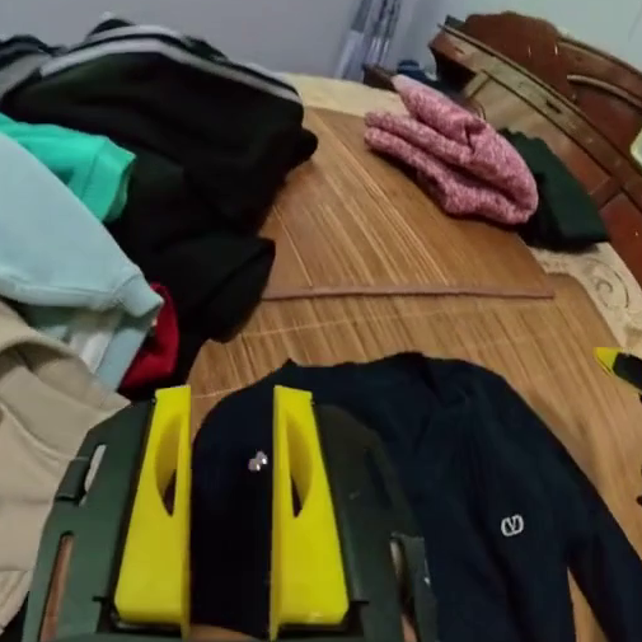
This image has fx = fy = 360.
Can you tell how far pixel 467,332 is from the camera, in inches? Around 25.6 inches.
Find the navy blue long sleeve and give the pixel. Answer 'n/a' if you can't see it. 488,488
